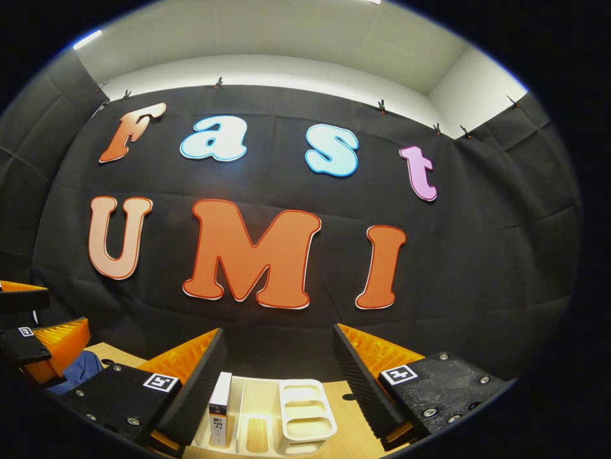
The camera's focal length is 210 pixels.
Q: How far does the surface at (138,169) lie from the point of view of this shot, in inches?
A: 20 inches
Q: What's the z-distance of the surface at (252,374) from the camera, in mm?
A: 510 millimeters
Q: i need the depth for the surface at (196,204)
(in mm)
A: 520 millimeters
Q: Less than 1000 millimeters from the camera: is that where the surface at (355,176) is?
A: yep
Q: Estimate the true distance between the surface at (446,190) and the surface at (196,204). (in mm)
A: 929 millimeters
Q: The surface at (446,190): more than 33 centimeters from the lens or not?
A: yep
